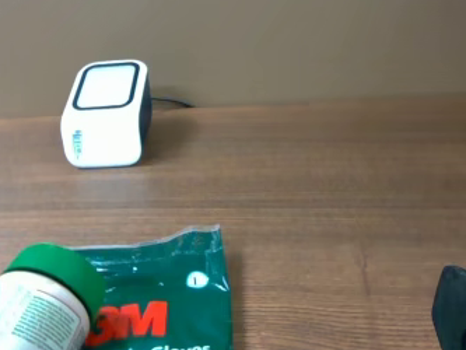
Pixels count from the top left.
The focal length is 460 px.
Annotating this image, I draw a line starting at the gripper and ending at the green ribbed plastic lid. Does it head right or left?
=> Left
A tight bounding box around the packet at (161, 329) must grow to also include the green ribbed plastic lid. Which side edge has to be pushed outward, the left or right one?
=> Left
Turn the photo upside down with a half-turn. Is the packet at (161, 329) then to the right or left of the jar?
=> Left
Would the jar appear on the right or left if this photo were shown mirrored?
=> Right
